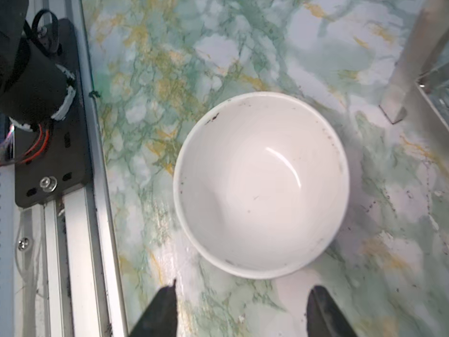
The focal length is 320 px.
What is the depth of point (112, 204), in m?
0.283
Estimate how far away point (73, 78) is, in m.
0.338
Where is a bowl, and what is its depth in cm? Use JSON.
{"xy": [260, 176], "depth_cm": 25.8}
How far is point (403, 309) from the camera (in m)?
0.218
